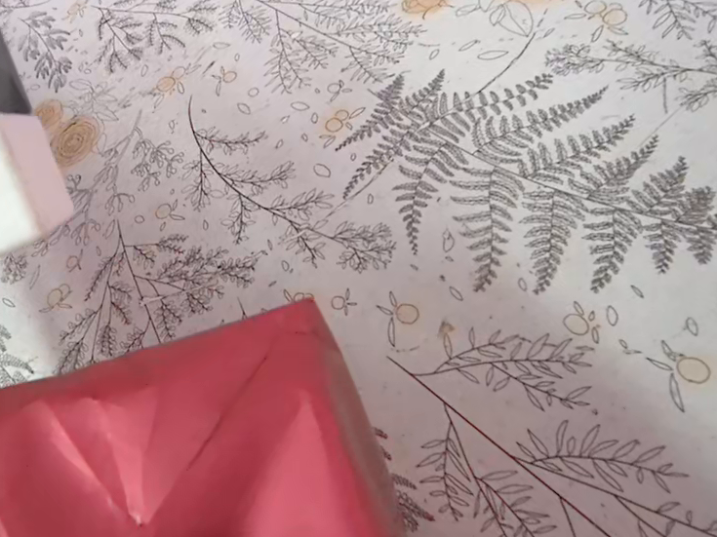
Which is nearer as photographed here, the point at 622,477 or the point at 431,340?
the point at 622,477

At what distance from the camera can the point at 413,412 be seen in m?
0.248

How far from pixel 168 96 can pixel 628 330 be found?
25.5cm

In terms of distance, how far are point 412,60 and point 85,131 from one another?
19.0 centimetres

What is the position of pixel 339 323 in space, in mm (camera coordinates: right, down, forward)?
(-10, 20, 272)

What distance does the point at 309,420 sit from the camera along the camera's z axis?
10.8cm

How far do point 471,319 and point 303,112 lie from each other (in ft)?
0.450

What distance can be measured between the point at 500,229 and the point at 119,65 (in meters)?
0.257

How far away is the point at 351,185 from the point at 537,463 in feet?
0.437

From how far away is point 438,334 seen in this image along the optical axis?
10.31 inches

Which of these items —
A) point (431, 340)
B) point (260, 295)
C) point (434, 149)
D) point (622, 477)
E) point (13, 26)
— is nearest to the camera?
point (622, 477)

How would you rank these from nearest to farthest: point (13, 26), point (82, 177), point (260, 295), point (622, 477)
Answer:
point (622, 477) < point (260, 295) < point (82, 177) < point (13, 26)

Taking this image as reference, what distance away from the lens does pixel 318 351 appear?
115 mm

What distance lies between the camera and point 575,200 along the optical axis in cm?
28.2

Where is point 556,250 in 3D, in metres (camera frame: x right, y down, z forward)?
(0.068, -0.006, 0.272)

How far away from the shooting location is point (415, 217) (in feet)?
0.957

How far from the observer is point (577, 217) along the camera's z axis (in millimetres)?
278

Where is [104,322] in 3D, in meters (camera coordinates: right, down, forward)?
(-0.120, 0.024, 0.293)

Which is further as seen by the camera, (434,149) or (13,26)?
(13,26)

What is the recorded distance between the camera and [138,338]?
28.4 centimetres

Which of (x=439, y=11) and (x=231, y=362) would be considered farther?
(x=439, y=11)

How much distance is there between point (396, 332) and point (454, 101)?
0.114 metres

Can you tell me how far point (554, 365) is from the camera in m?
0.249
